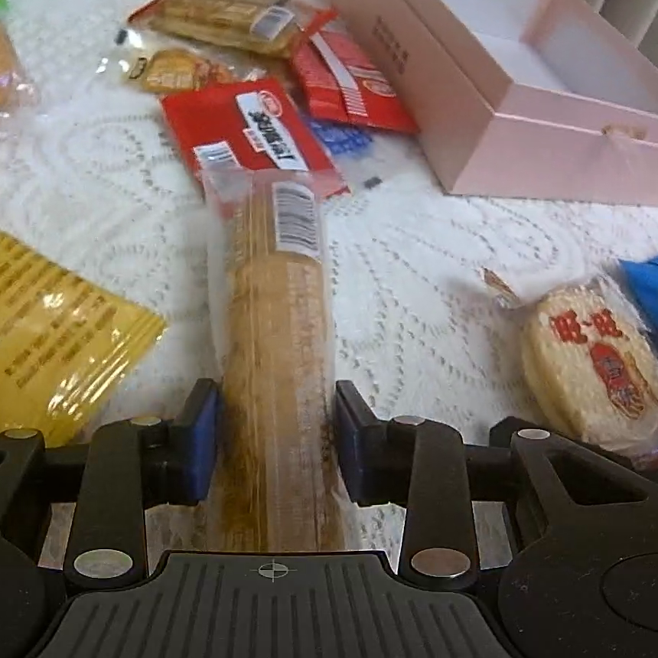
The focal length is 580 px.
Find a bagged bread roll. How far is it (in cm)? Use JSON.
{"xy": [275, 494], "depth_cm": 12.2}
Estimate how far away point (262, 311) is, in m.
0.152
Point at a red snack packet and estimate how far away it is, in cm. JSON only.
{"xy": [343, 86], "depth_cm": 28.7}
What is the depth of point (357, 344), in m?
0.220
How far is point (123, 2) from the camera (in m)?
0.320
